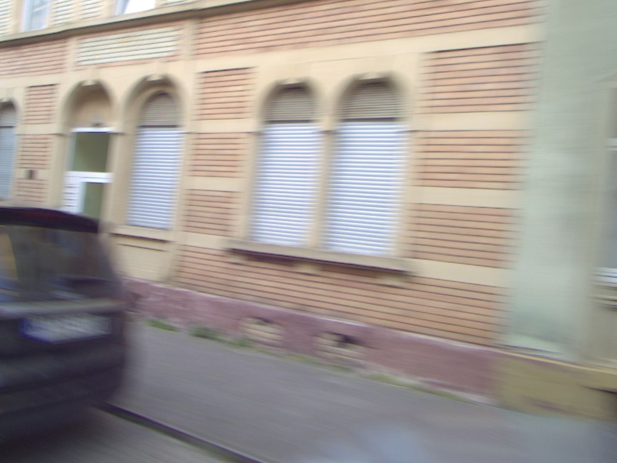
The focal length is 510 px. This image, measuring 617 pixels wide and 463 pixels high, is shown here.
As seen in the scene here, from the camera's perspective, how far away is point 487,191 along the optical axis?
5803 millimetres

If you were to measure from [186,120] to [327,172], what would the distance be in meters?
2.53

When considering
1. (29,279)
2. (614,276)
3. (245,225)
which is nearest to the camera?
(29,279)

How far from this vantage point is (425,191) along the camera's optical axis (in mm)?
6100

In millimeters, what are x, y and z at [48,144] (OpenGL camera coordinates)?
(-4745, 1537, -8827)

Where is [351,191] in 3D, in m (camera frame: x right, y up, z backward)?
(0.53, 0.49, -6.63)

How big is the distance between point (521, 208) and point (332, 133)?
2348 mm

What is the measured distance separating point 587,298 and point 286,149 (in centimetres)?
385

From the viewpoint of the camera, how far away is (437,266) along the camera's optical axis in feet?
19.6

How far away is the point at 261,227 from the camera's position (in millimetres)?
7091

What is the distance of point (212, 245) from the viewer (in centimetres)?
721

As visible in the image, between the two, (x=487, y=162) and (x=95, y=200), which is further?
(x=95, y=200)

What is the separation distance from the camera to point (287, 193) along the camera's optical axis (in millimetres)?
6978

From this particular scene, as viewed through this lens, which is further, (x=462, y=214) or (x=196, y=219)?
(x=196, y=219)

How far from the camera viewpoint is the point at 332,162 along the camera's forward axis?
6.70 m

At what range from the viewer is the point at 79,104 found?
8.85m

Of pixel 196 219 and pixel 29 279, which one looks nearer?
pixel 29 279

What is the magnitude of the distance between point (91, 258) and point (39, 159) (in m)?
6.73

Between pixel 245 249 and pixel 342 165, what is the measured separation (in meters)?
1.67

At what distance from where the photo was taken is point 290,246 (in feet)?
22.7

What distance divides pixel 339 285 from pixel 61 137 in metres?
5.83

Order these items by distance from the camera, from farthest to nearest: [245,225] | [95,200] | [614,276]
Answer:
[95,200], [245,225], [614,276]

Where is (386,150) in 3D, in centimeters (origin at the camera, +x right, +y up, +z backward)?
(94, 96, -648)
